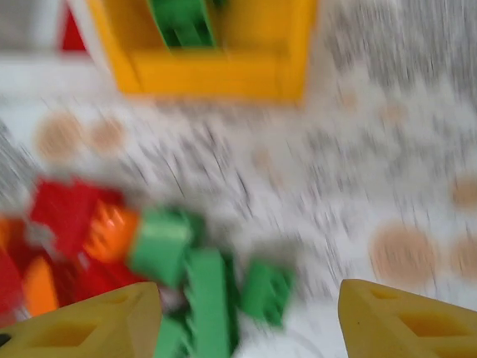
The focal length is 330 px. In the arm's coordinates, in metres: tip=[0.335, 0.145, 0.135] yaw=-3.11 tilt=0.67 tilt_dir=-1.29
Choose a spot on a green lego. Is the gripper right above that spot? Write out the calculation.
Green lego: pixel (265, 292)
Spot straight below the gripper: (279, 268)
Offset right in the image ≈ -0.007 m
Offset up in the image ≈ -0.013 m
Image right, in the arm's axes = (cos(yaw), sin(yaw)) = (cos(-3.11), sin(-3.11)) = (-1.000, -0.032)
Image up, in the arm's axes = (-sin(yaw), cos(yaw)) = (0.032, -1.000)
Move = offset right * image right + offset up * image up = -0.007 * (-1.000, -0.032) + (-0.013) * (0.032, -1.000) = (0.007, 0.013) m
New position = tip + move = (0.335, 0.145) + (0.007, 0.013) = (0.342, 0.158) m
Length of the move = sqrt(0.007^2 + 0.013^2) = 0.015 m
Lined up (within 0.02 m)? 0.015 < 0.02, so yes
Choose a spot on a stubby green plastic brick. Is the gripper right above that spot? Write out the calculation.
Stubby green plastic brick: pixel (212, 290)
Spot straight below the gripper: (279, 268)
Offset right in the image ≈ -0.037 m
Offset up in the image ≈ -0.012 m
Image right, in the arm's axes = (cos(yaw), sin(yaw)) = (cos(-3.11), sin(-3.11)) = (-1.000, -0.032)
Image up, in the arm's axes = (-sin(yaw), cos(yaw)) = (0.032, -1.000)
Move = offset right * image right + offset up * image up = -0.037 * (-1.000, -0.032) + (-0.012) * (0.032, -1.000) = (0.037, 0.013) m
New position = tip + move = (0.335, 0.145) + (0.037, 0.013) = (0.372, 0.158) m
Length of the move = sqrt(0.037^2 + 0.013^2) = 0.039 m
Lined up (within 0.02 m)? 0.039 >= 0.02, so no
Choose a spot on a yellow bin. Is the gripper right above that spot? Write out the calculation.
Yellow bin: pixel (268, 18)
Spot straight below the gripper: (279, 268)
Offset right in the image ≈ -0.004 m
Offset up in the image ≈ 0.172 m
Image right, in the arm's axes = (cos(yaw), sin(yaw)) = (cos(-3.11), sin(-3.11)) = (-1.000, -0.032)
Image up, in the arm's axes = (-sin(yaw), cos(yaw)) = (0.032, -1.000)
Move = offset right * image right + offset up * image up = -0.004 * (-1.000, -0.032) + 0.172 * (0.032, -1.000) = (0.010, -0.172) m
New position = tip + move = (0.335, 0.145) + (0.010, -0.172) = (0.345, -0.027) m
Length of the move = sqrt(0.010^2 + (-0.172)^2) = 0.172 m
Lined up (within 0.02 m)? 0.172 >= 0.02, so no
